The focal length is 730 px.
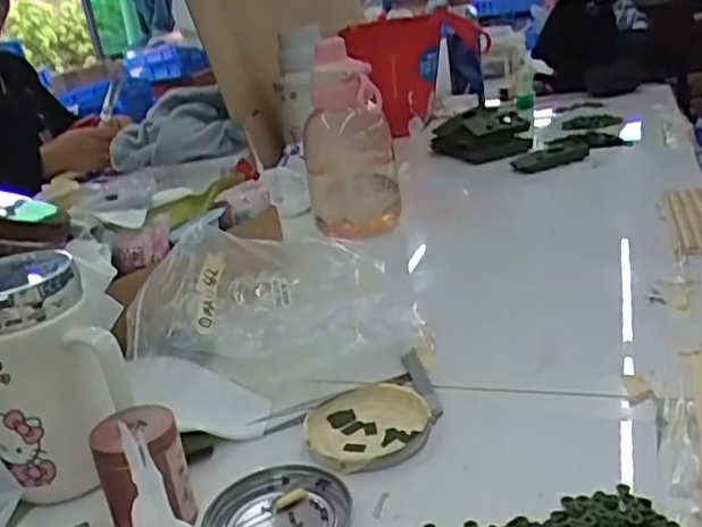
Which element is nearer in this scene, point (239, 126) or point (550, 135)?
point (239, 126)

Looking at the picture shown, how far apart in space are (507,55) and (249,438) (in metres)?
1.660

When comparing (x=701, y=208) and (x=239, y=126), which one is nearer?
(x=701, y=208)

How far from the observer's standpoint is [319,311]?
569 millimetres

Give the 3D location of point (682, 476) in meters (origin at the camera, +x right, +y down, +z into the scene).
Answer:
(0.176, 0.113, 0.388)

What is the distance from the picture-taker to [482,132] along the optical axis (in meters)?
1.175

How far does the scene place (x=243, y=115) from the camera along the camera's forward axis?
1019 millimetres

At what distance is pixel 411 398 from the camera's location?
1.582 feet

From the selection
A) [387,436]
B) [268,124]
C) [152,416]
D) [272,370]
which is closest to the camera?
[152,416]

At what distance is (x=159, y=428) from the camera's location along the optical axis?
393 millimetres

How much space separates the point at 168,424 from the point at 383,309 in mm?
230

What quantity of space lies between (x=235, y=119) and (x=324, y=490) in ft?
2.195

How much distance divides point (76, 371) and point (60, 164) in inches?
42.28

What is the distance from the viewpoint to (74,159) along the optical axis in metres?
1.363

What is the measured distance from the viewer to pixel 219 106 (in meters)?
1.029

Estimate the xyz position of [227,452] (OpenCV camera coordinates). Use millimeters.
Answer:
(-80, 122, 470)

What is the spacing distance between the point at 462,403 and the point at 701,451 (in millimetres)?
143

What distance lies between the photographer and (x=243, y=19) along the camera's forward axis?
1015mm

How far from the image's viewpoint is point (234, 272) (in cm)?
57.1

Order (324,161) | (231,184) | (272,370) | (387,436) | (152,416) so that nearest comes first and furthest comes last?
(152,416), (387,436), (272,370), (231,184), (324,161)

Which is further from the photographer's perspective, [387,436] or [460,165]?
[460,165]

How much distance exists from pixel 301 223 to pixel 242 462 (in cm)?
50.3

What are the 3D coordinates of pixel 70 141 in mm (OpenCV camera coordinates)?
(-522, -228, 1358)
